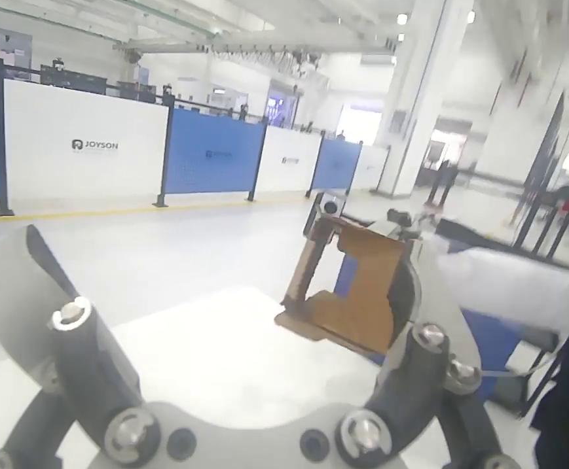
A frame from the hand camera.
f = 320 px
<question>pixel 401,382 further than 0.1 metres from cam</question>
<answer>No.</answer>
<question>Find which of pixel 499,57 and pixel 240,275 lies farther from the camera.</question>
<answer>Pixel 499,57.</answer>
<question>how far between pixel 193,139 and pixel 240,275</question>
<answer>About 1.83 metres.</answer>
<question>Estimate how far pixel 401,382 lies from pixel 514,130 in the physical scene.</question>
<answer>About 7.99 metres.</answer>
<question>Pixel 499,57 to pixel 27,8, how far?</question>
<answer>About 8.38 metres.</answer>
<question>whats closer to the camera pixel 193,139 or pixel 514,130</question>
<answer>Pixel 193,139.</answer>
